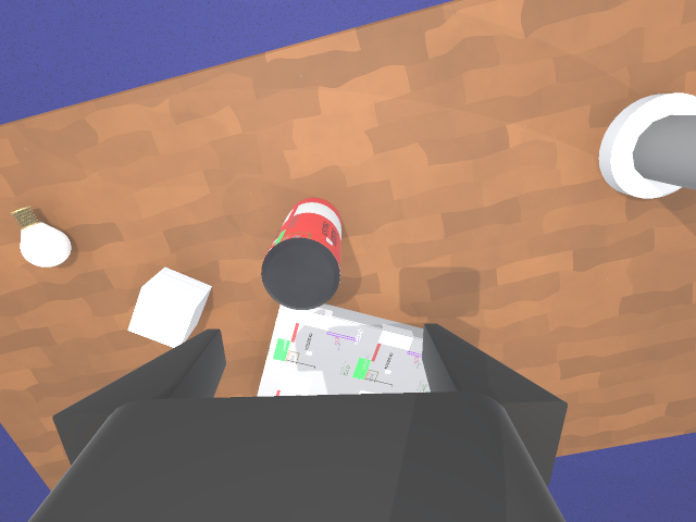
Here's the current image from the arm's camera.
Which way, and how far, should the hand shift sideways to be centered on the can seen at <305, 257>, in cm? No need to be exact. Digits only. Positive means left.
2
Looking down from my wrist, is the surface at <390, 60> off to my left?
no
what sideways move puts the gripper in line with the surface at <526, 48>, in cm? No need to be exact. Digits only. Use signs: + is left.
-16
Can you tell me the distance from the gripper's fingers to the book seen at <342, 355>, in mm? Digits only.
270
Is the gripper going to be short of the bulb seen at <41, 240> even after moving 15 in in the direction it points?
no
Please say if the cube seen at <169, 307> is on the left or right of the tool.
left
